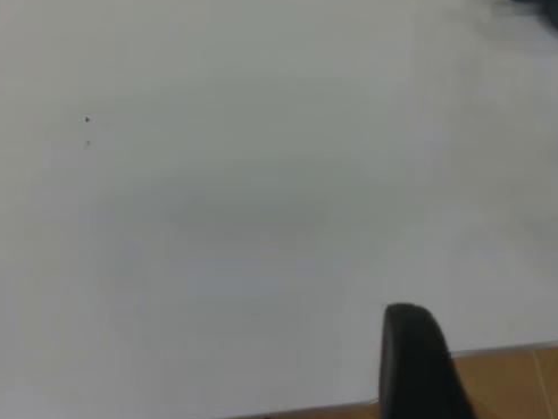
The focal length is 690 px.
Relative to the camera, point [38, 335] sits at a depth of 19.2 inches.
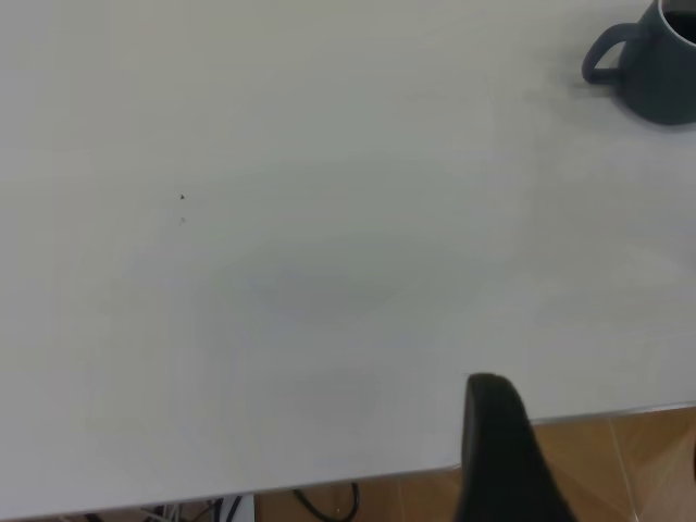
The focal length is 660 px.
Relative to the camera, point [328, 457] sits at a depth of 18.5 inches.
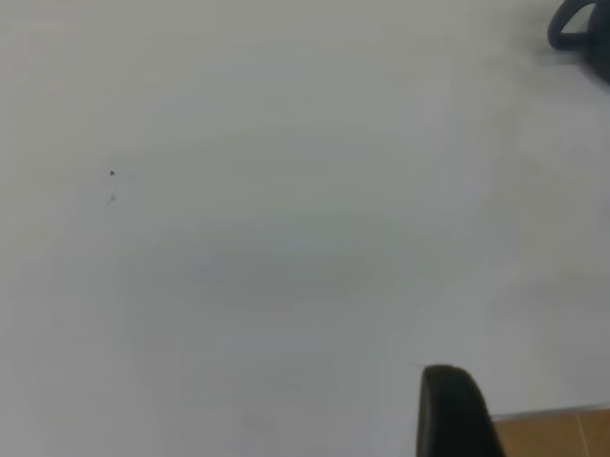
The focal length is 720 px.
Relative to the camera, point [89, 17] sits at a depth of 24.7 inches.
